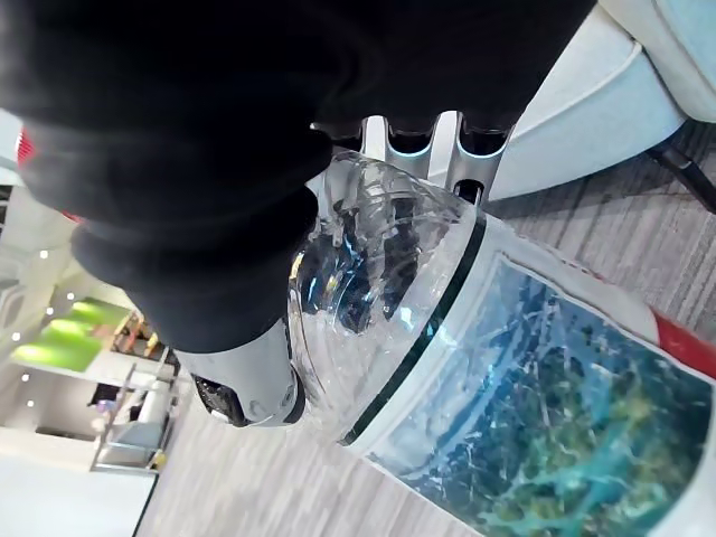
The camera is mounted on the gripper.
Q1. What's the z-distance of the surface at 432,107 from the camera?
A1. 2.8 inches

Q2. Compute the depth of the surface at 490,236 in camera coordinates.
A2. 3.4 inches

Q3. What's the length of the vector from the bottle at 448,336 to the surface at 521,346?
A3. 0.7 inches

Q4. depth from camera for the bottle at 448,336
A4. 3.1 inches

Q5. Estimate how far from the lens the surface at 675,453 is.
A5. 2.8 inches

Q6. If you stretched a string from the surface at 432,107 straight to the surface at 570,515, how long would it be?
A6. 3.8 inches

Q7. Depth reading at the surface at 453,413?
A7. 3.1 inches

Q8. Could you estimate how far the surface at 570,515 is from the camera?
A8. 3.1 inches

